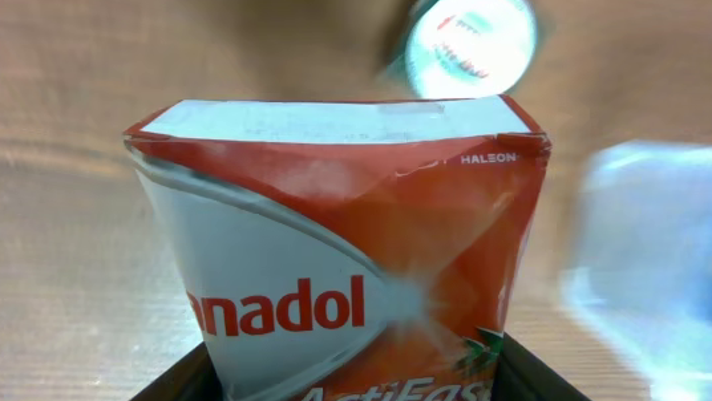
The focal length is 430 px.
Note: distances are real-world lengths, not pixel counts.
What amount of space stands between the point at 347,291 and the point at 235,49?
0.206m

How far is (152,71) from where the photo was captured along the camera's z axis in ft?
0.753

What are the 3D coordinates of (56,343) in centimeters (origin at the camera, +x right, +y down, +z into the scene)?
(-17.4, 8.3, 24.5)

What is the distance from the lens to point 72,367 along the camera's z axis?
24.9 centimetres

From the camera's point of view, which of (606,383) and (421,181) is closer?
(421,181)

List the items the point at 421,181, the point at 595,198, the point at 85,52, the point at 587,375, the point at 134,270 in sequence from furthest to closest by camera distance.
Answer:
the point at 587,375 → the point at 595,198 → the point at 134,270 → the point at 85,52 → the point at 421,181

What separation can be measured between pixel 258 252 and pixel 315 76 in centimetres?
19.9

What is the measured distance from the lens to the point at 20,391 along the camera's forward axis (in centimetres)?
24.6

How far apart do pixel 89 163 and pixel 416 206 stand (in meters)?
0.229

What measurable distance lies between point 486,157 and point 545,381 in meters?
0.037

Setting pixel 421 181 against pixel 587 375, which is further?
pixel 587 375

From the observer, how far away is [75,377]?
0.250 m

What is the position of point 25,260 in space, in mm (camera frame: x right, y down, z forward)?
(-184, 34, 234)

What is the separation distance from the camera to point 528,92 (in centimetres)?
27.2

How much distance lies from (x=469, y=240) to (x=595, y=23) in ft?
0.894

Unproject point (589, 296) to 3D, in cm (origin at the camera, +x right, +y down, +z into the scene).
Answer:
(16.5, 6.8, 30.8)

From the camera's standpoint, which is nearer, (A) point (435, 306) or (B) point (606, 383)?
(A) point (435, 306)

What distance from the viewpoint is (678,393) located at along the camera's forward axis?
0.341m

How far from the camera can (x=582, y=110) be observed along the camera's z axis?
0.282m

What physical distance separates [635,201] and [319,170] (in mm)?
312

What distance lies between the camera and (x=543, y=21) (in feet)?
0.874

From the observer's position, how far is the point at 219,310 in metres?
0.065

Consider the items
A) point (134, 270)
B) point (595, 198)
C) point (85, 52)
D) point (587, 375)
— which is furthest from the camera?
point (587, 375)
